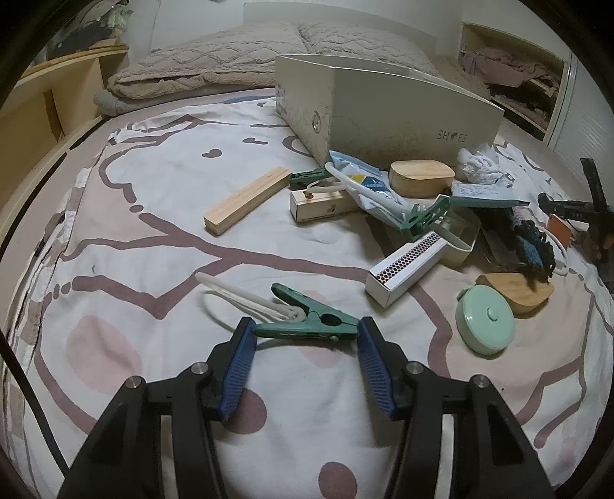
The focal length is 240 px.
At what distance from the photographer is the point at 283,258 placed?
155mm

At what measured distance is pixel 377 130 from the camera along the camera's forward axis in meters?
0.207

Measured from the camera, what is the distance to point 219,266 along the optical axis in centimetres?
14.8

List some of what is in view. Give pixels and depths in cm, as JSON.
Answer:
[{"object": "green spring clip", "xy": [299, 328], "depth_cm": 11.3}, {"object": "cream shoe box", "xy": [383, 115], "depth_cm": 19.3}]

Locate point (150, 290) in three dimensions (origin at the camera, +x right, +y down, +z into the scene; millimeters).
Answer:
(-97, 17, 125)

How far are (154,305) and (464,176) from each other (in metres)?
0.335

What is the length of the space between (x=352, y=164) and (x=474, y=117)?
219 mm

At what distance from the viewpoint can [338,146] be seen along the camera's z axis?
21.3 centimetres

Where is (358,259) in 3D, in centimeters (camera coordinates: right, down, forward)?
(3.6, -0.3, 15.7)

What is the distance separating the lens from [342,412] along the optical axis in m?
0.093

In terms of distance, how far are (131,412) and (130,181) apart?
0.247 metres

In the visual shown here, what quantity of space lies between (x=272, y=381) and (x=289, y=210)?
0.433 feet

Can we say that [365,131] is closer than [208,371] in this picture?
No

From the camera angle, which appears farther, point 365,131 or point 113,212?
point 365,131

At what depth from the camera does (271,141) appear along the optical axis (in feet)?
0.919

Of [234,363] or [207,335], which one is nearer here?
[234,363]

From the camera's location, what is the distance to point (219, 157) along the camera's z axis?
246 mm

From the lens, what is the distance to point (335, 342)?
0.117 meters
